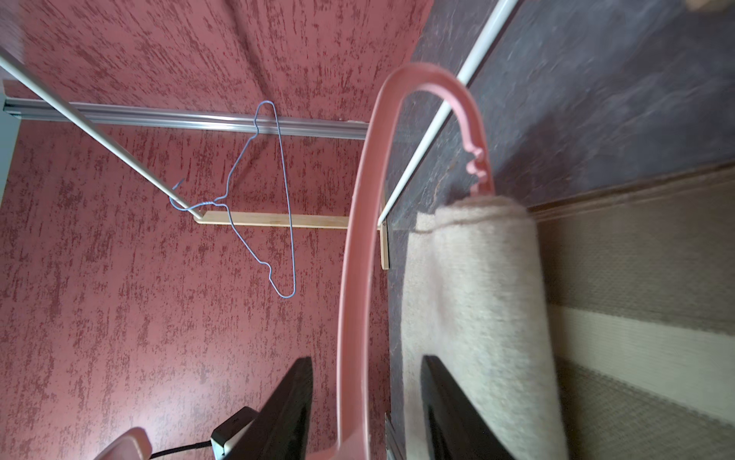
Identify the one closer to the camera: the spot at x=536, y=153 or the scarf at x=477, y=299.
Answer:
scarf at x=477, y=299
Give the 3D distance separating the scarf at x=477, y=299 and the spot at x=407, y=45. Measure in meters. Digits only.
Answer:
0.508
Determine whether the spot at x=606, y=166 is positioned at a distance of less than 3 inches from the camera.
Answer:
No.
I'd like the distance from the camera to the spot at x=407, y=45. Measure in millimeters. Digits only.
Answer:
507
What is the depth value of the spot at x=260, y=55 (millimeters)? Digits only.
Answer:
524
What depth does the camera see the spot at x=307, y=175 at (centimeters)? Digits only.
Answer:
74.0
